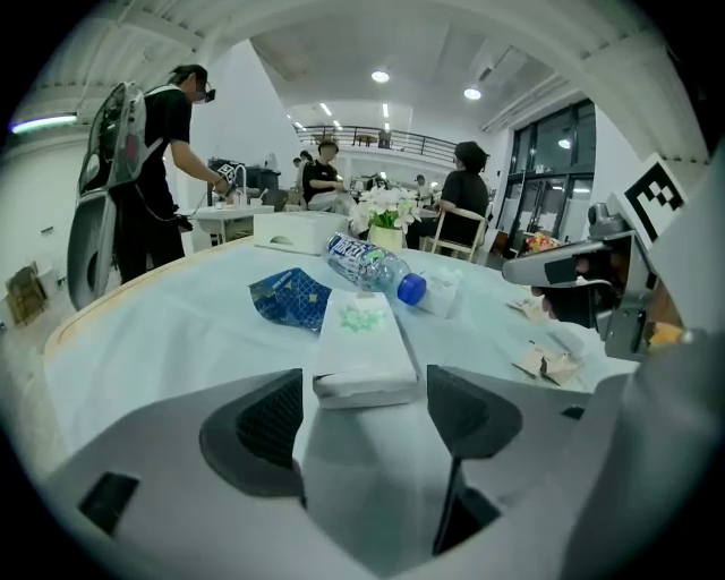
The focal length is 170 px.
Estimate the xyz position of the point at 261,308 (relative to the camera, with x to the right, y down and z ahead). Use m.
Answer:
(-0.110, 0.023, 0.161)

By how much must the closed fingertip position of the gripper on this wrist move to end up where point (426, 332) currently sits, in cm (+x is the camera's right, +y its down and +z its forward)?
(6.5, 0.3, 9.0)

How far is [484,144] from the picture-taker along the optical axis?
14.593 feet

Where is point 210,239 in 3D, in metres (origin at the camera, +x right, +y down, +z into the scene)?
(-1.675, -0.505, 1.414)

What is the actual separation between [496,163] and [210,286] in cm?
752.8

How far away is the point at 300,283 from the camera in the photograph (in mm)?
180

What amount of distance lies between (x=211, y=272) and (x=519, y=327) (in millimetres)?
553

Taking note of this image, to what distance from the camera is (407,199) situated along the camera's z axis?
1.416 feet

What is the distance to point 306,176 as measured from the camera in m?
1.691

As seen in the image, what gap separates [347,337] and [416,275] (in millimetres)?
138

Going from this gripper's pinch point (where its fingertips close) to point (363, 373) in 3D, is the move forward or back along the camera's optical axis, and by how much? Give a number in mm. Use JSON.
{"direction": "back", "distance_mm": 23}

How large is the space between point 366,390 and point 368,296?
7.5 centimetres

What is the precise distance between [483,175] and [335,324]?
784.9 centimetres

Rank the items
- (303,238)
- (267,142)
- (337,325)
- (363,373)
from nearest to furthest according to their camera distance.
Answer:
1. (363,373)
2. (337,325)
3. (303,238)
4. (267,142)

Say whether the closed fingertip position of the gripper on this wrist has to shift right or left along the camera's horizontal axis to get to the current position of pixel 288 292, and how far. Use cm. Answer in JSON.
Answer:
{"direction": "left", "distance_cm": 9.0}

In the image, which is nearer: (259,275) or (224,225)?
(259,275)

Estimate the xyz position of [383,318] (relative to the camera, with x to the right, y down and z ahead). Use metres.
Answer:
(0.012, 0.023, 0.122)

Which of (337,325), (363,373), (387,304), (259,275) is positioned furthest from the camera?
(259,275)

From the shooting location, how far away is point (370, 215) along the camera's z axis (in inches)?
16.46

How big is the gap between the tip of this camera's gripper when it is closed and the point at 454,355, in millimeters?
108

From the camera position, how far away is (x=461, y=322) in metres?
0.229

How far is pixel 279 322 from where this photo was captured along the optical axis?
0.172m

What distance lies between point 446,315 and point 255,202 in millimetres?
1420

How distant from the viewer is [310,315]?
0.583 feet

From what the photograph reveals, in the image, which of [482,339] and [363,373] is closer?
[363,373]

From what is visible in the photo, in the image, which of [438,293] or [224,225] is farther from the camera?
[224,225]

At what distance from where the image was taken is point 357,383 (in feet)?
0.274
